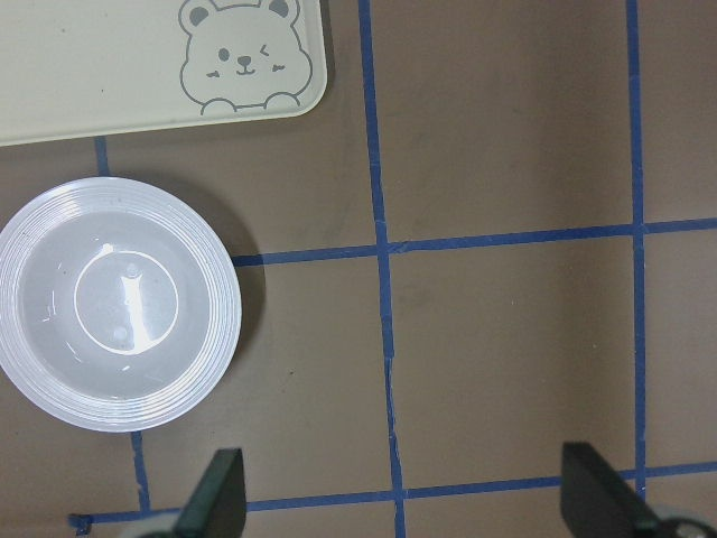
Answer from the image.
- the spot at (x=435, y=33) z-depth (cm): 45.8
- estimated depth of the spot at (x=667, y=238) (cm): 48.3
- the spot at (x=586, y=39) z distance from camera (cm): 46.1
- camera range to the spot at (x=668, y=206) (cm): 48.0
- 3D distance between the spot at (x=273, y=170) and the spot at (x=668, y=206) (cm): 36.6
